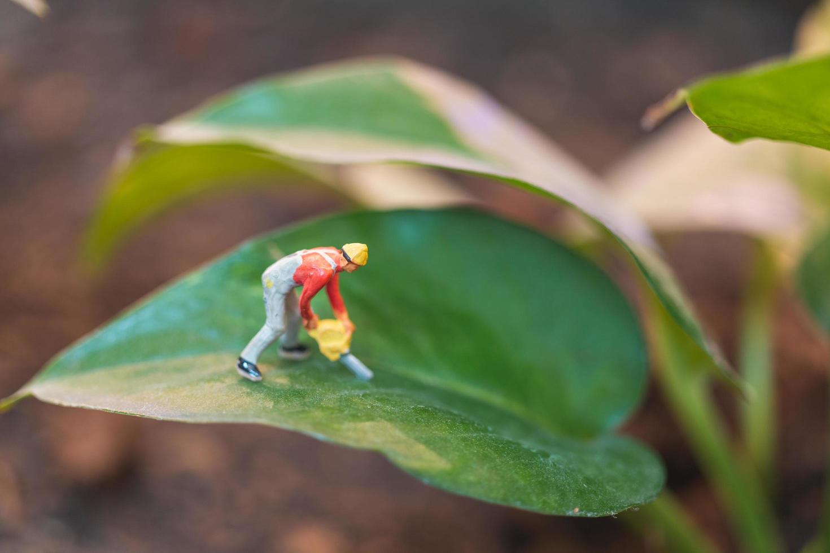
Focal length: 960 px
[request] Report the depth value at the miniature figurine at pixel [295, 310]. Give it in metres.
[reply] 0.085 m or so.
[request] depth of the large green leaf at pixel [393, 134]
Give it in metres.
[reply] 0.112 m or so.
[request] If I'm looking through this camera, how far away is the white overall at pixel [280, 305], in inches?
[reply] Roughly 3.3 in.
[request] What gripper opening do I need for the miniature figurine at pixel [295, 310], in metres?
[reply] I'd say 0.013 m.
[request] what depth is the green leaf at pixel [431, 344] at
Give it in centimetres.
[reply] Roughly 9.7 cm from the viewpoint.
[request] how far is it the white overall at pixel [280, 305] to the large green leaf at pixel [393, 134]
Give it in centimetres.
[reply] Somewhere around 3.5 cm.
